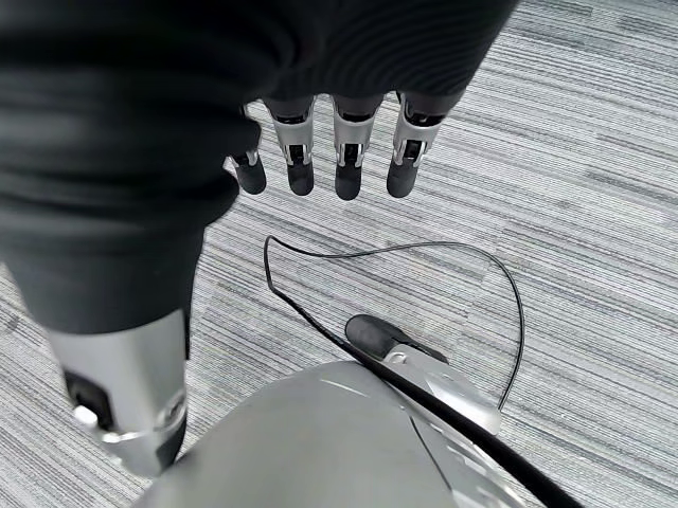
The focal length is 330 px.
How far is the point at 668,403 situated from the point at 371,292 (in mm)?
481

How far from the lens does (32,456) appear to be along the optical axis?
0.729 meters

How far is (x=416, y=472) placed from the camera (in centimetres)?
12.3

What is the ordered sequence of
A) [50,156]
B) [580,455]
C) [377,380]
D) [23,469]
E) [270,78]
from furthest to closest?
[23,469]
[580,455]
[377,380]
[270,78]
[50,156]

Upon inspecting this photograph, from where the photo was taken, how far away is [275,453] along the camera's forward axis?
12.1 cm

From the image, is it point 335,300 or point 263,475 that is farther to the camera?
point 335,300

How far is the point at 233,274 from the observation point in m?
0.652

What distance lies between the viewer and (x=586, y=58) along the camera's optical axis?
1.919 ft

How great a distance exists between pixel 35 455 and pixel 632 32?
1.457m

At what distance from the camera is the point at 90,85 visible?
4.2 cm

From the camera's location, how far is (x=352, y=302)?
1.968 feet

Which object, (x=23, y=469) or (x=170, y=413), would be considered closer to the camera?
(x=170, y=413)

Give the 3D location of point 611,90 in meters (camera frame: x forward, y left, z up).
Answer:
(0.571, -0.504, 0.311)

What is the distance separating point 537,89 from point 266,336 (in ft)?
2.181

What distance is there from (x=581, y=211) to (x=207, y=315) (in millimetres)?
692

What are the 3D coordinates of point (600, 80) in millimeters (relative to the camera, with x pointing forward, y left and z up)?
(576, -488, 331)

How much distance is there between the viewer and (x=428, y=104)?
0.375ft

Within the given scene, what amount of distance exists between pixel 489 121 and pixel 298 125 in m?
0.591

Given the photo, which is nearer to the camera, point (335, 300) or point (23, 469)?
point (335, 300)

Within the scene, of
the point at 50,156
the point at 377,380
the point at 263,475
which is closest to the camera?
the point at 50,156

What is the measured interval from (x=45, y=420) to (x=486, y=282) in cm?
95.6

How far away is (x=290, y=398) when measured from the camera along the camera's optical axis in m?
0.159

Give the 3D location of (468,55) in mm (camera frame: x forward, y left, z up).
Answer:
(85, -38, 55)
